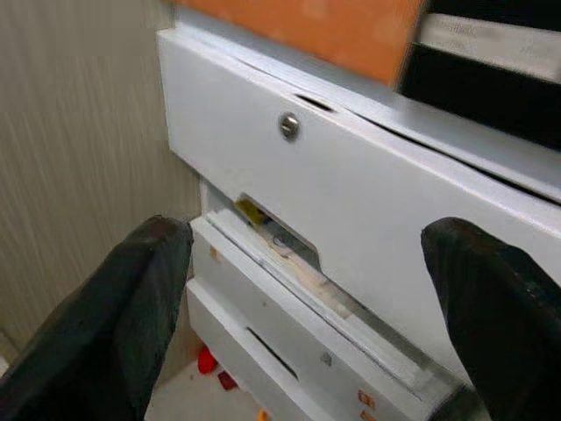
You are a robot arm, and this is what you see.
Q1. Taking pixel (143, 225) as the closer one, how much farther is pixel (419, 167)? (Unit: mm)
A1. 129

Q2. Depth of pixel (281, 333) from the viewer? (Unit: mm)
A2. 481

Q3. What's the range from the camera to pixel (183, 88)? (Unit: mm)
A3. 375

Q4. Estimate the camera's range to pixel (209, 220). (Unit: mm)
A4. 545

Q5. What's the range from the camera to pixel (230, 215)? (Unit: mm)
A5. 547

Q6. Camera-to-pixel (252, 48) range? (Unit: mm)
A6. 311

